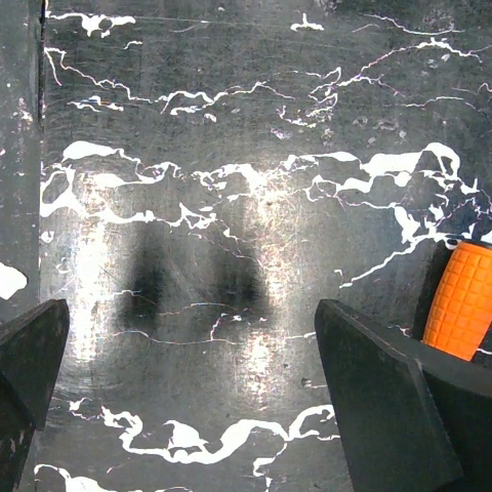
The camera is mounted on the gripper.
lateral correction for the orange ridged cylinder at (475, 277) - Right
the orange ridged cylinder at (475, 277) approach-axis distance ahead of gripper - 4.1cm
